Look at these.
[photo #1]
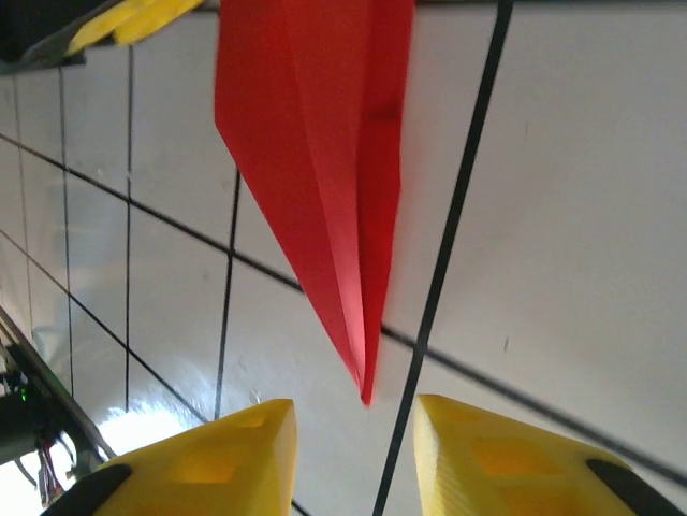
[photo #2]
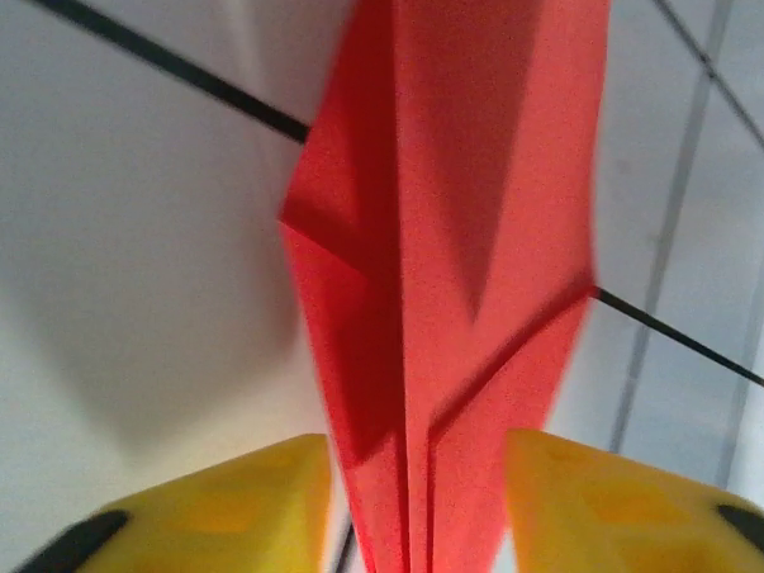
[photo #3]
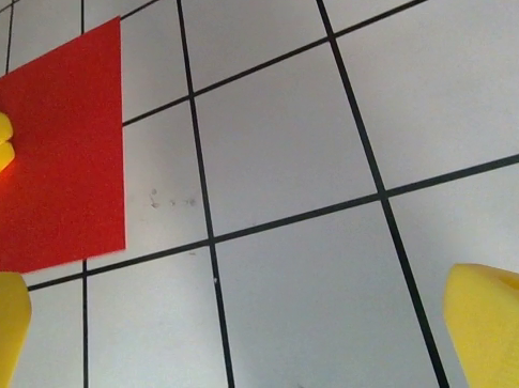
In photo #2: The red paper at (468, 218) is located 2.1 in from the end effector's fingertips.
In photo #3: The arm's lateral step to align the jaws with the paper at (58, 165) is 5.2 in to the left.
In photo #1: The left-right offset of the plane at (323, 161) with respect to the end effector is 0.4 in to the left.
